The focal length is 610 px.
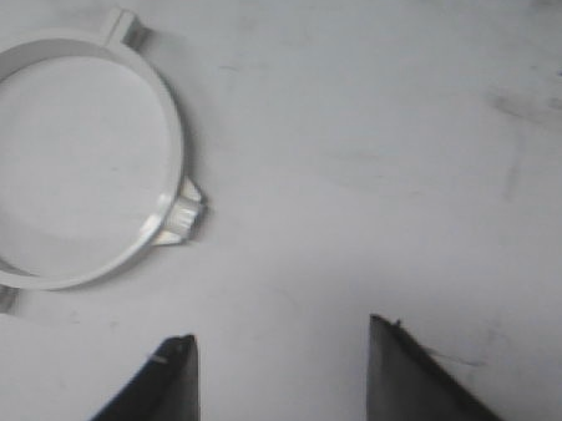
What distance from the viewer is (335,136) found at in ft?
0.977

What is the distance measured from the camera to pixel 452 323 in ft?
0.933

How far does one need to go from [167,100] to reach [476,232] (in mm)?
156

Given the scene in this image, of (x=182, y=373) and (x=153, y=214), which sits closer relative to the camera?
(x=182, y=373)

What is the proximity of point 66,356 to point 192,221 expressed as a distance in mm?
88

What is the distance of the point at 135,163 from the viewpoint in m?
0.299

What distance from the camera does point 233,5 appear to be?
30.7cm

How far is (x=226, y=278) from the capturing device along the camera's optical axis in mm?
290

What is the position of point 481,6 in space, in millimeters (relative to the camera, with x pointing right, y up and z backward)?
(98, 100, -304)

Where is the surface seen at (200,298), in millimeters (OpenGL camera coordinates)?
(-38, -42, -289)

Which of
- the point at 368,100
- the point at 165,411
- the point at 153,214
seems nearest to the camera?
the point at 165,411

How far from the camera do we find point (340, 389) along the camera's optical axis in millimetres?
282

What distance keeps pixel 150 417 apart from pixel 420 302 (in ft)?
0.720

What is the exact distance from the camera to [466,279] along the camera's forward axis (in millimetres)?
287

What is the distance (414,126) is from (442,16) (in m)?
0.057

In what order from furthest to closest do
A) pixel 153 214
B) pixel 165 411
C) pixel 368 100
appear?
pixel 368 100 → pixel 153 214 → pixel 165 411

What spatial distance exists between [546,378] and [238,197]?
0.534 ft

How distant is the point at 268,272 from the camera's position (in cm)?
29.0

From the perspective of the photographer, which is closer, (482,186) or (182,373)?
(182,373)

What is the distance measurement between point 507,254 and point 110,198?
19.0 centimetres

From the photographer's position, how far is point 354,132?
0.977 feet

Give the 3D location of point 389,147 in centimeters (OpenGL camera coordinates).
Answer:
(5.2, 3.0, -29.6)
